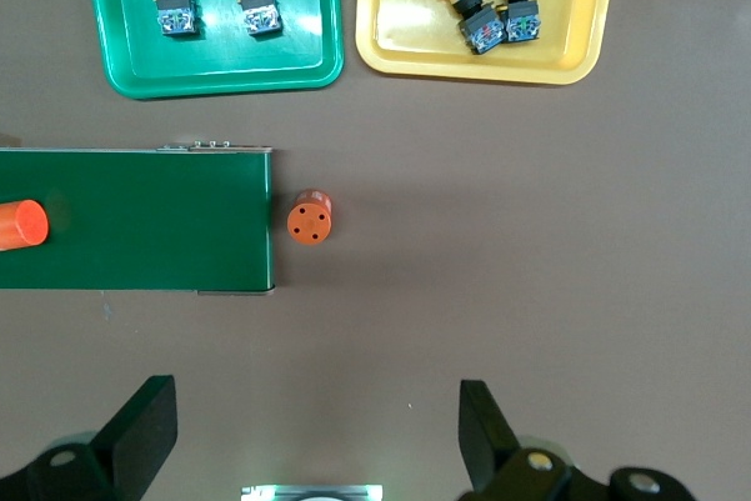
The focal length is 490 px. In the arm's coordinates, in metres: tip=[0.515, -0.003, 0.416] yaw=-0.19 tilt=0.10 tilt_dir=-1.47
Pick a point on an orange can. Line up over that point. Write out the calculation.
Orange can: at (16, 225)
Going straight down, the gripper lands at: (330, 190)
Offset right in the image ≈ -0.307 m
Offset up in the image ≈ -0.014 m
Image right, in the arm's axes = (cos(yaw), sin(yaw)) = (cos(-0.19), sin(-0.19)) = (0.982, -0.189)
Image up, in the arm's axes = (-sin(yaw), cos(yaw)) = (0.189, 0.982)
Move = offset right × image right + offset up × image up = -0.307 × (0.982, -0.189) + (-0.014) × (0.189, 0.982) = (-0.304, 0.044) m
Target = tip + move = (0.515, -0.003) + (-0.304, 0.044) = (0.211, 0.041) m
Distance to move = √((-0.304)² + 0.044²) = 0.307 m
Lined up already (within 0.02 m)? 0.307 ≥ 0.02, so no
